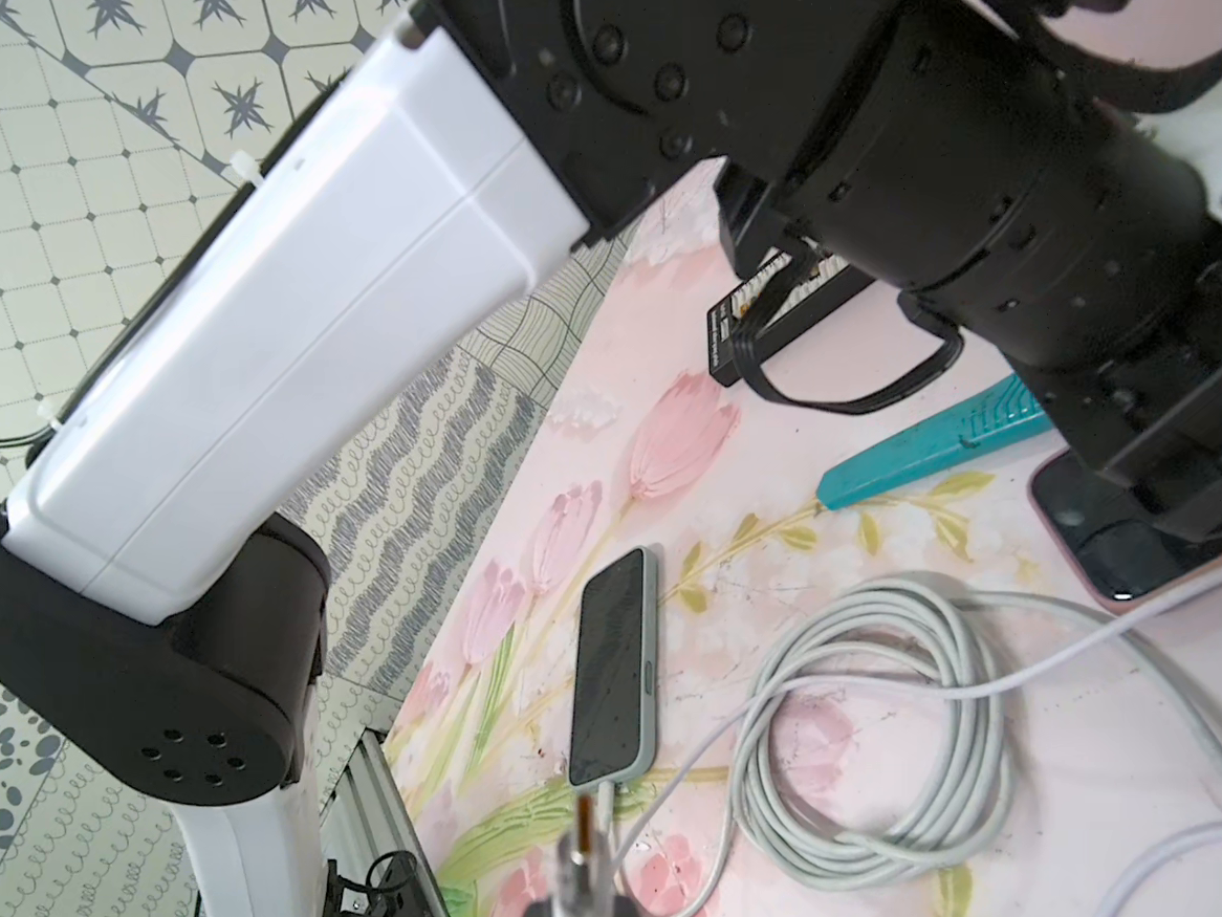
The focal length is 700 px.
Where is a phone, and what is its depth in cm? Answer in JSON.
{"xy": [613, 746], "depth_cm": 43.0}
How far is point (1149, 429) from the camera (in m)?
0.181
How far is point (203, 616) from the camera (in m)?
0.246
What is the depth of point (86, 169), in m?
0.590
